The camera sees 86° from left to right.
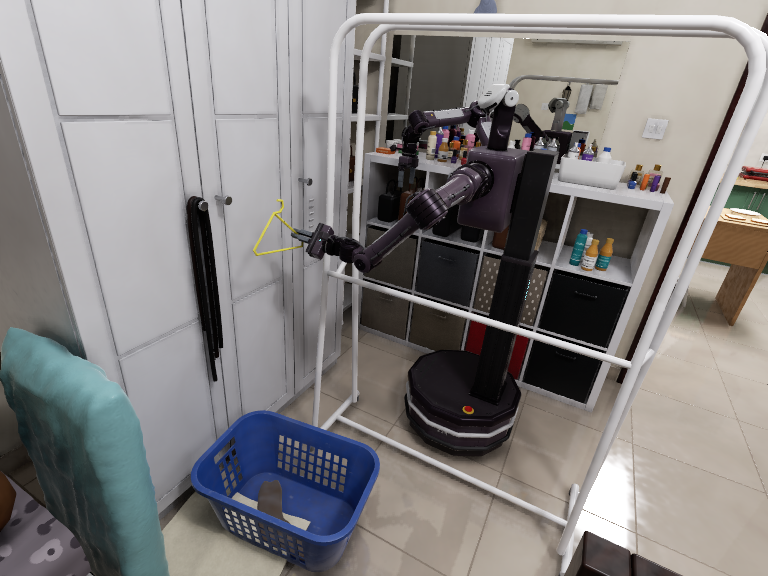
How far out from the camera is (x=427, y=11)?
2208 mm

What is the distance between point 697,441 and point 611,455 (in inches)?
20.30

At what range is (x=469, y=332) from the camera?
2332 millimetres

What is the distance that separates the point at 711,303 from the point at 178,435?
4195mm

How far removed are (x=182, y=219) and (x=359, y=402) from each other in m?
1.28

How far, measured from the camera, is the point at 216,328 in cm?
139.3

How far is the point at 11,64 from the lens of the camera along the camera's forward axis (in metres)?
0.77

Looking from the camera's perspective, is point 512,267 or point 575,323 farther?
point 575,323

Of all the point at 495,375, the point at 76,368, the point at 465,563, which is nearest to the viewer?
the point at 76,368

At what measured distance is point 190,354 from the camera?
1344 mm

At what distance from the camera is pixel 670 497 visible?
5.640ft

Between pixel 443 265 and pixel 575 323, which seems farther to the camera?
pixel 443 265

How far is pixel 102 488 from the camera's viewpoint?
0.94m

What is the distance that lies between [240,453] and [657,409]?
7.039ft

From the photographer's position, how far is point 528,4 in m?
1.99

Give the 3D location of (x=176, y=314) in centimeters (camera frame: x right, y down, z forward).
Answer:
(-63.6, 8.1, 125.1)

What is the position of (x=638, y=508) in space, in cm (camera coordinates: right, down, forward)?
(103.4, 89.5, 165.9)

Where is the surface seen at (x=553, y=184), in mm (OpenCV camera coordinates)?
(771, -471, 1857)

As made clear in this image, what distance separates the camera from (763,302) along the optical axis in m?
3.69

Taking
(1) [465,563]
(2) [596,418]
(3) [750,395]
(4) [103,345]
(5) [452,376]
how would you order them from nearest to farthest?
(4) [103,345] → (1) [465,563] → (5) [452,376] → (2) [596,418] → (3) [750,395]

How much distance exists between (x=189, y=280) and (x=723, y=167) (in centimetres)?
142.2

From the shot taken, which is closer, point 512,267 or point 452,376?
point 512,267

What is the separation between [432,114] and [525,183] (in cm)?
57.8
